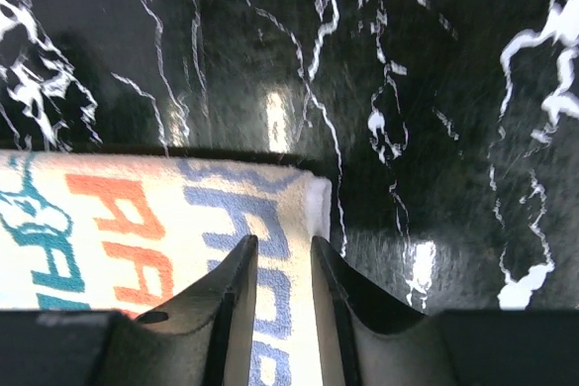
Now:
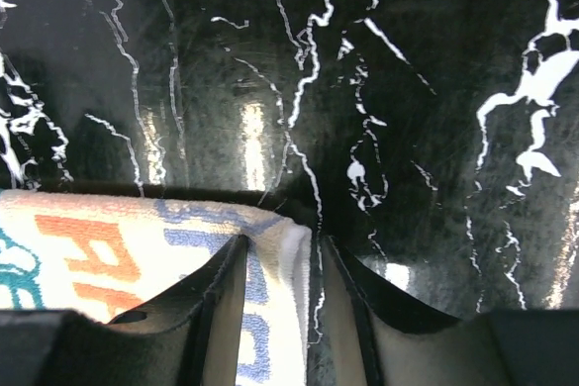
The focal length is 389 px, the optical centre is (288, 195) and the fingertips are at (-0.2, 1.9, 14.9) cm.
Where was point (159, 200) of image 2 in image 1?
[182, 159]
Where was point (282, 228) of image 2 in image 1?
[303, 182]
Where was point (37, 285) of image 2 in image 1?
[69, 245]
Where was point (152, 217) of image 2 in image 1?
[175, 175]
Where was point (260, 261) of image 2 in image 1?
[280, 219]
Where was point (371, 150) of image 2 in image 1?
[391, 100]
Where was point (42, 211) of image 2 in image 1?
[72, 170]
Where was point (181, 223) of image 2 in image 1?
[201, 180]
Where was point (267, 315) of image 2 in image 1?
[289, 270]
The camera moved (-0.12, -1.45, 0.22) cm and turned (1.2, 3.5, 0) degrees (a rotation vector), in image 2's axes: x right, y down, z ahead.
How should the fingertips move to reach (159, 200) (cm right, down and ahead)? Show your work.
Same point in image 1: (182, 159)
Lens distortion: small
Without the rotation = (182, 159) rotated by (-1.2, -3.5, 0) degrees = (156, 167)
Disparity in y = 167 - 200 = -33 px
Pixels from centre = 167 - 195 = -28 px
Depth = (focal length × move down - pixels from centre × move ahead) / disparity = (389 × (-1.45) - (-28) × 0.22) / (-33) = (-564.05 - (-6.16)) / (-33) = -557.89 / (-33) = 16.9 cm
Right of the camera = (x - centre x) × depth / focal length = (159 - 288) × 16.9 / 389 = -5.6 cm
Down from the camera = (y - centre y) × depth / focal length = (200 - 195) × 16.9 / 389 = 0.2 cm
From the fingertips = (right, down, depth) - fingertips = (-5.6, 0.2, 16.9) - (-0.2, 1.9, 14.9) = (-5.4, -1.7, 2.0) cm
Between the fingers? no
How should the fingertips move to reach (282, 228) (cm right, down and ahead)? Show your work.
Same point in image 1: (303, 182)
Lens distortion: small
Without the rotation = (303, 182) rotated by (-1.2, -3.5, 0) degrees = (279, 190)
Disparity in y = 190 - 228 = -38 px
Pixels from centre = 190 - 195 = -5 px
Depth = (focal length × move down - pixels from centre × move ahead) / disparity = (389 × (-1.45) - (-5) × 0.22) / (-38) = (-564.05 - (-1.1)) / (-38) = -562.95 / (-38) = 14.8 cm
Right of the camera = (x - centre x) × depth / focal length = (282 - 288) × 14.8 / 389 = -0.2 cm
Down from the camera = (y - centre y) × depth / focal length = (228 - 195) × 14.8 / 389 = 1.3 cm
From the fingertips = (right, down, depth) - fingertips = (-0.2, 1.3, 14.8) - (-0.2, 1.9, 14.9) = (0.0, -0.6, -0.1) cm
Between the fingers? yes
